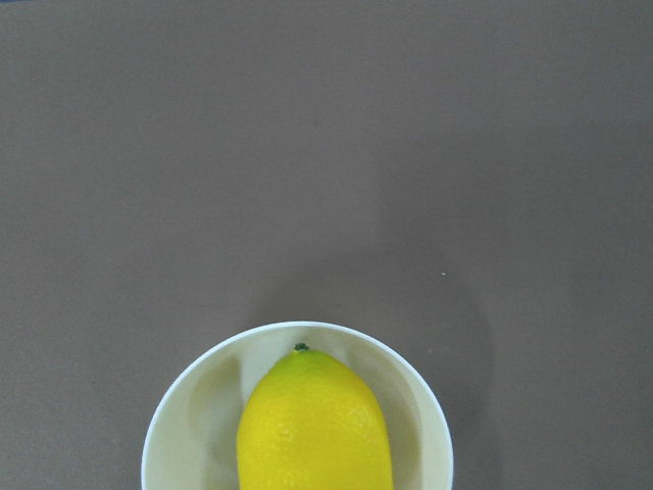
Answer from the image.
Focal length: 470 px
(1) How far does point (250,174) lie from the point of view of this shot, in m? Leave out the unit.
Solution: 0.223
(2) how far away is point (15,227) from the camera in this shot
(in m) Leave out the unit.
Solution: 0.221
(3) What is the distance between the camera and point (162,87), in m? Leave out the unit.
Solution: 0.220
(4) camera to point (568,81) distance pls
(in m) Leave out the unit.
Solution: 0.226
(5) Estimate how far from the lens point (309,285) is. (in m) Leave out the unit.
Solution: 0.226
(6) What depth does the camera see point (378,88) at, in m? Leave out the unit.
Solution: 0.223
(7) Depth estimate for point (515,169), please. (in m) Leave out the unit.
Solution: 0.227
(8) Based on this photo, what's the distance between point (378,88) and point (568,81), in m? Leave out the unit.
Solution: 0.092
